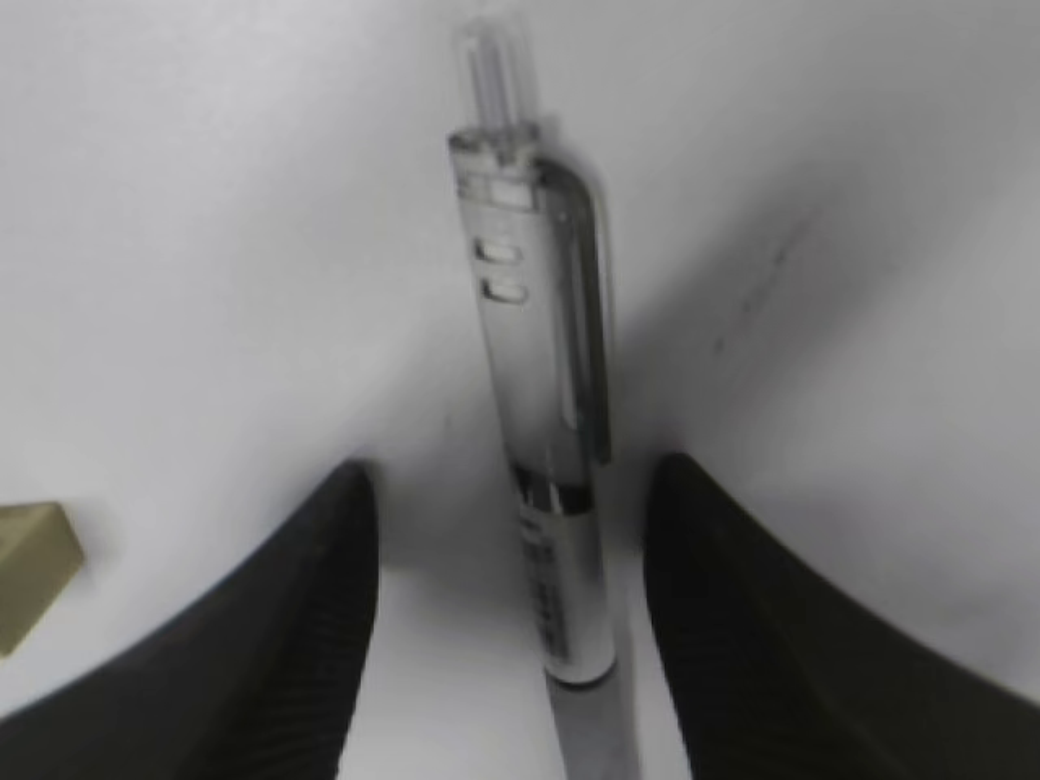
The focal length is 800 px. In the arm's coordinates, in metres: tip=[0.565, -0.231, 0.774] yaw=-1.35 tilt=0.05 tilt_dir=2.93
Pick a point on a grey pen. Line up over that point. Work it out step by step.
Grey pen: at (528, 212)
Going straight down, the gripper lands at: (515, 527)
Gap right in the image ≈ 0.001 m
Gap up in the image ≈ 0.051 m
Image right, in the arm's axes = (cos(yaw), sin(yaw)) = (cos(-1.35), sin(-1.35)) = (0.219, -0.976)
Image up, in the arm's axes = (-sin(yaw), cos(yaw)) = (0.976, 0.219)
Move = gap right × image right + gap up × image up = 0.001 × (0.219, -0.976) + 0.051 × (0.976, 0.219) = (0.050, 0.010) m
Goal = tip + move = (0.565, -0.231) + (0.050, 0.010) = (0.615, -0.221) m
Length of the move = √(0.050² + 0.010²) = 0.051 m
Lined up before the move (within 0.02 m)? 0.051 ≥ 0.02, so no
